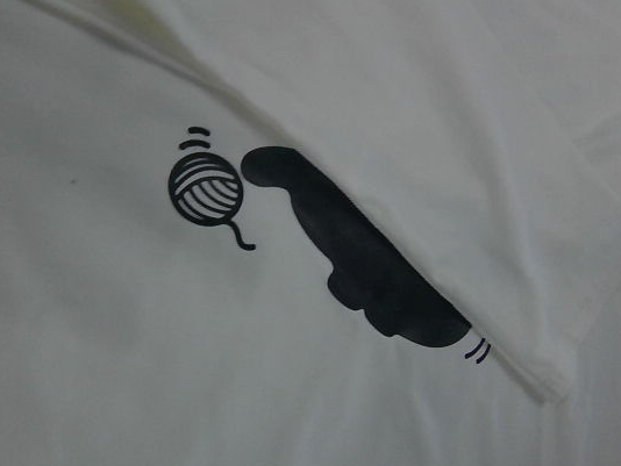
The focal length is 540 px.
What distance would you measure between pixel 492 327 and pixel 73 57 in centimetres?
23.9

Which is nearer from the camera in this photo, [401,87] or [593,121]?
[401,87]

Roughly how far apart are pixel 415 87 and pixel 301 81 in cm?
6.2

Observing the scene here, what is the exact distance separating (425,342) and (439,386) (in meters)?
0.026

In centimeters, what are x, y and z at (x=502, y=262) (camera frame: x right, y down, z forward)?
(10.6, 1.6, 29.5)

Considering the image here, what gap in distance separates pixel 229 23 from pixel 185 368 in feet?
0.472

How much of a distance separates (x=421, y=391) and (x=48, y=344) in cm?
17.6

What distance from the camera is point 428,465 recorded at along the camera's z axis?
0.279 metres

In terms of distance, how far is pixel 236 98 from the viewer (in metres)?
0.229

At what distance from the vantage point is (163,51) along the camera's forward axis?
215mm

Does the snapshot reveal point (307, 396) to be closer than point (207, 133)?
No

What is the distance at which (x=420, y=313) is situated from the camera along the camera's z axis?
0.275 meters

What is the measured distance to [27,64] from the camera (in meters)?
0.195

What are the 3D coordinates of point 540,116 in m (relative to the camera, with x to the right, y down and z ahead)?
(0.130, -0.066, 0.306)

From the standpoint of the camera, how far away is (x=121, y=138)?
0.210m

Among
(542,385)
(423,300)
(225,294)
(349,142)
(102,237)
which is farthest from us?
(542,385)

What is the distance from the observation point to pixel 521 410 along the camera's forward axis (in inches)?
12.09

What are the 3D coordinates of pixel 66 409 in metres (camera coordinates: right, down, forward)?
(-0.091, 0.066, 0.204)

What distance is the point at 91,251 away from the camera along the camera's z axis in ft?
0.677

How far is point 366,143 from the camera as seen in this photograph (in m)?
0.256

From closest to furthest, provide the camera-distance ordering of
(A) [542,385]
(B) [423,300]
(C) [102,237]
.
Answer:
(C) [102,237] → (B) [423,300] → (A) [542,385]

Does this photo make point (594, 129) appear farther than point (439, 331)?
Yes

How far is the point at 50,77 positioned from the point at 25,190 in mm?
42
